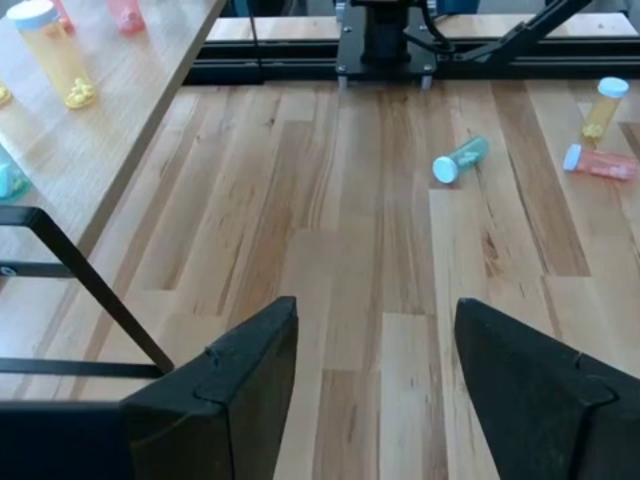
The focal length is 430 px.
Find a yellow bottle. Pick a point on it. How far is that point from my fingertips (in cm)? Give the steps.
Where the fingertips would meet: at (385, 318), depth ~ 11.0 cm
Yellow bottle: at (614, 87), depth ~ 42.0 cm
Ahead = object depth - fingertip depth = 42.0 - 11.0 = 31.0 cm
Right of the fingertips ~ 25.3 cm
Down from the fingertips ~ -17.2 cm
Distance = sqrt(ahead**2 + right**2 + down**2) = sqrt(31.0**2 + 25.3**2 + (-17.2)**2) = 43.6 cm
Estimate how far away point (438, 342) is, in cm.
32.6
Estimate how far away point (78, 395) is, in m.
0.313
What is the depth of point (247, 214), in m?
0.417
